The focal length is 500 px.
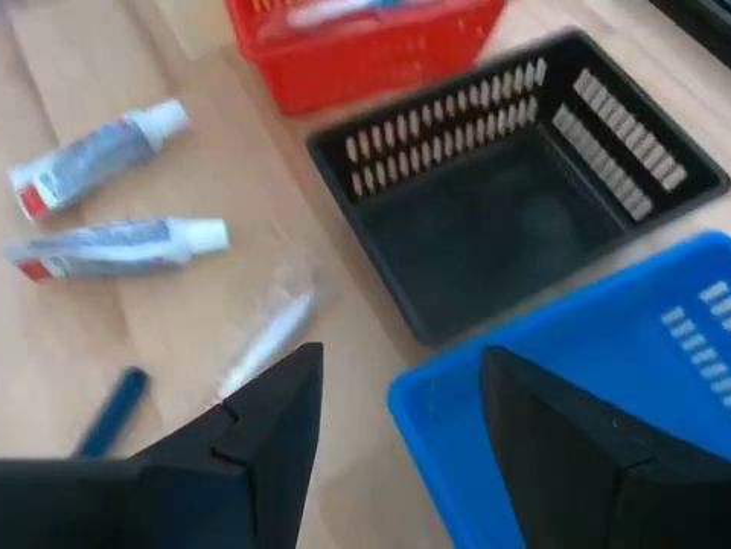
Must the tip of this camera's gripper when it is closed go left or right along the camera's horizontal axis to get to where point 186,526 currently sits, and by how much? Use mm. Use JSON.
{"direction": "left", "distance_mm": 26}

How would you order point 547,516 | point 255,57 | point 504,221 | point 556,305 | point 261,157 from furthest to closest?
point 261,157, point 504,221, point 255,57, point 556,305, point 547,516

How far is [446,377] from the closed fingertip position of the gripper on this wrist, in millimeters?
79

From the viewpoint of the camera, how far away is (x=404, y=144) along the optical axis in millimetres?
248

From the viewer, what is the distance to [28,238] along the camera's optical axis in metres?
0.27

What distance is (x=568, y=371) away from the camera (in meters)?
0.23

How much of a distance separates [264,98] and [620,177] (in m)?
0.21

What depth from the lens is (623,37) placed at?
0.32m

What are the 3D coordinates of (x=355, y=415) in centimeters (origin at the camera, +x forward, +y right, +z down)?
(22.6, -0.4, 6.4)

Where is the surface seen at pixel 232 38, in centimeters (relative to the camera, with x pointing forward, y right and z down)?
(32.6, -8.8, -15.5)

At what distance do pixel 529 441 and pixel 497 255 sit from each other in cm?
17.9

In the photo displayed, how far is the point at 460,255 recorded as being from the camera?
254 millimetres

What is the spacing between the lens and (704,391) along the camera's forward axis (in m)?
0.22

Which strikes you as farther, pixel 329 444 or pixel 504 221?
pixel 504 221

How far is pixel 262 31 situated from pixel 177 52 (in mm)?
60

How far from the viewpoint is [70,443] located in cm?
22.3

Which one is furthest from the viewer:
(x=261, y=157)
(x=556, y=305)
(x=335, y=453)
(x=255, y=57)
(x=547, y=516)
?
(x=261, y=157)

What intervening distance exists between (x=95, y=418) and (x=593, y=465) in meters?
0.23

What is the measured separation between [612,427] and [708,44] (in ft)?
1.13

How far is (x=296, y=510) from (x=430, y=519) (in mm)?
145

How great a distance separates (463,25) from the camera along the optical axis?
0.874 feet

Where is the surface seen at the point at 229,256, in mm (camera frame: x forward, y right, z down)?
(260, -71, -9)

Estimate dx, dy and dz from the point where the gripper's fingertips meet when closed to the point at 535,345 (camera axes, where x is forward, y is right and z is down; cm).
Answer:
(9.4, 5.9, 1.0)

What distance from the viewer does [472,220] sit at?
262 mm

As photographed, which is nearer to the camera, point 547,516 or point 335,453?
point 547,516

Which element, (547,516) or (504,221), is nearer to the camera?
(547,516)

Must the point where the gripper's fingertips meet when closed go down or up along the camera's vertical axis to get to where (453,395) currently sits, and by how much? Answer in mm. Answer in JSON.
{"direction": "down", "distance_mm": 32}
